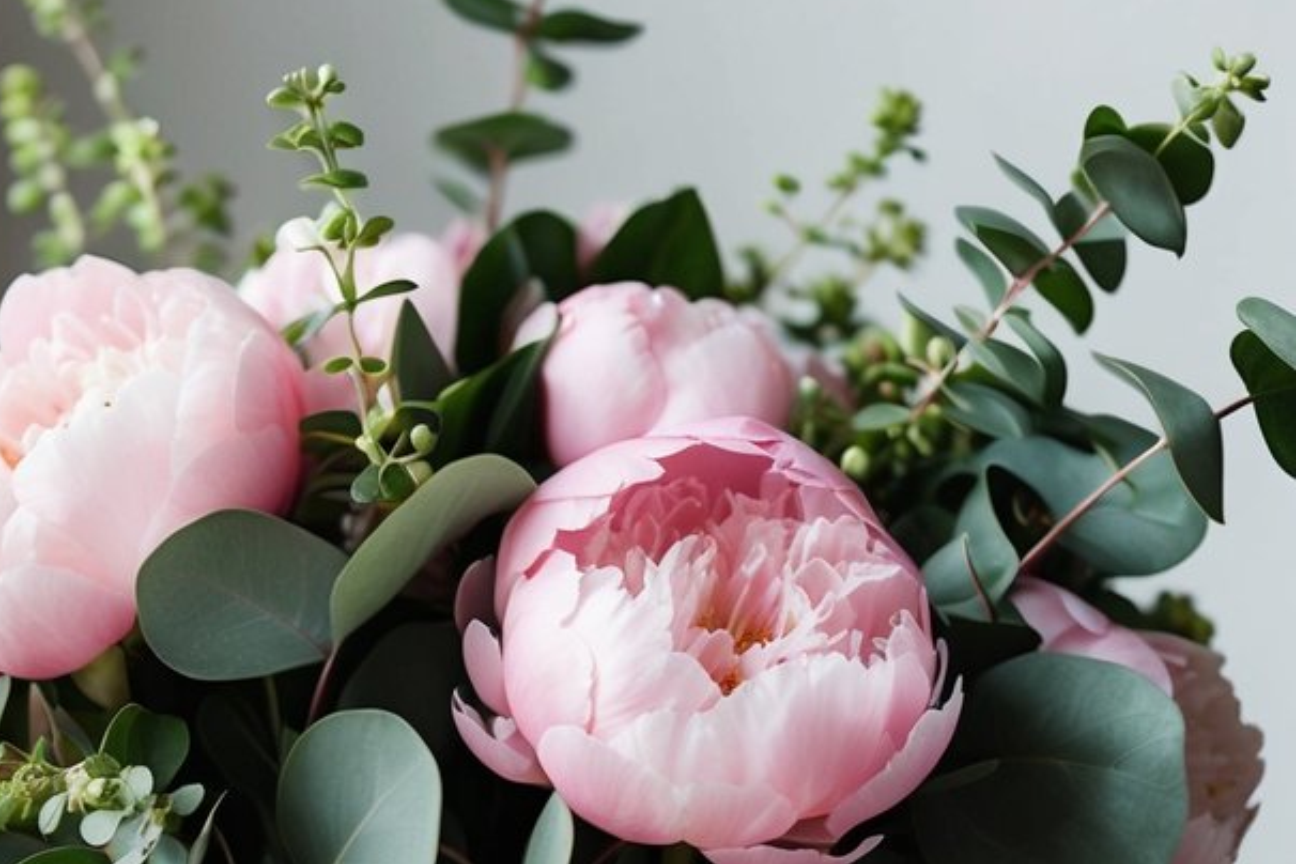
Q1. Range to the peony bloom @ (708, 651)? A rough figure will do.
A1. approx. 89 cm

Q2. What's the camera depth reading for the spot at (708, 717)? A rough figure will do.
A2. approx. 87 cm

Q3. Give the depth of the eucalyptus sprig @ (341, 249) relative to the camera. A rough figure will do.
A3. approx. 95 cm

Q4. Please report the distance between the lens and the spot at (52, 334). A rough figure will do.
A4. approx. 95 cm

Q5. Tell me the distance between the camera and the spot at (249, 843). A rough figure will do.
A5. approx. 100 cm

Q6. Estimate the distance from the camera to the spot at (195, 362). A rough figure will do.
A6. approx. 93 cm

